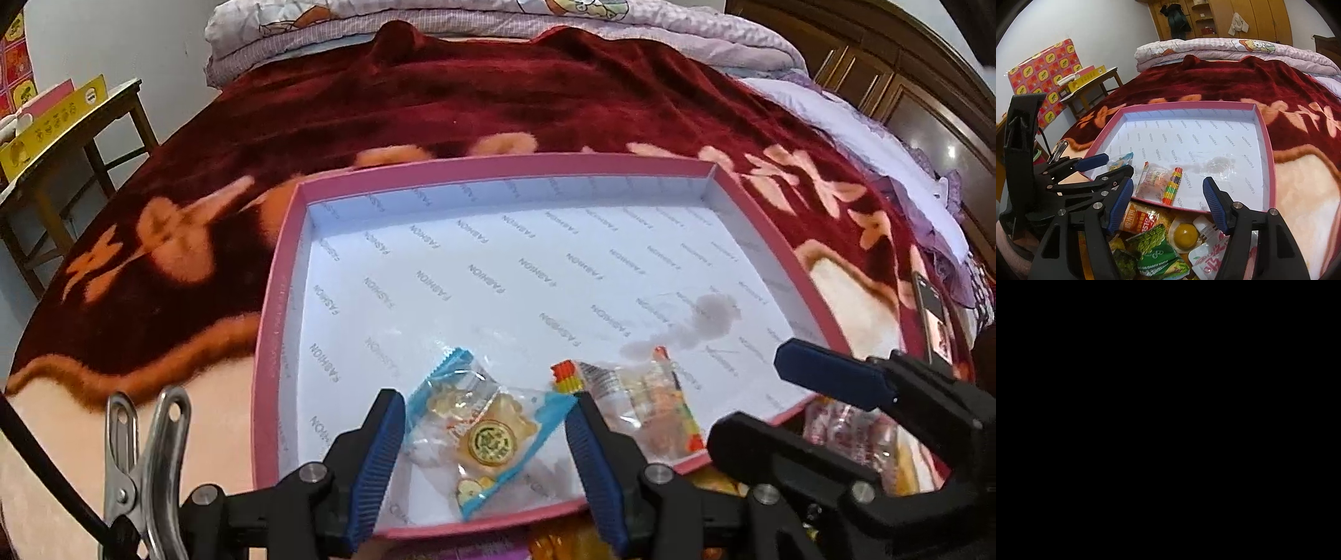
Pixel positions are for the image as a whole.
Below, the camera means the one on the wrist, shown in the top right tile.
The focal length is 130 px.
please estimate depth for the small table seen at 1091,86
Report lengths in inches. Reply in plain English. About 39.1 inches from the camera.
Give the 3D distance separating the small table seen at 1091,86 and the green pea bag seen at 1160,250. Report lengths in inches. Reply in plain English. My estimate is 51.9 inches.
Estimate how far the jelly cup seen at 1186,236 lies from the spot at 1177,107 in the physical scene. Report lengths in inches. Reply in plain English. About 8.2 inches.
For my depth test, please say which of the spot at 1278,154 and the spot at 1235,233 is the farther object. Reply in plain English. The spot at 1278,154 is the farther one.
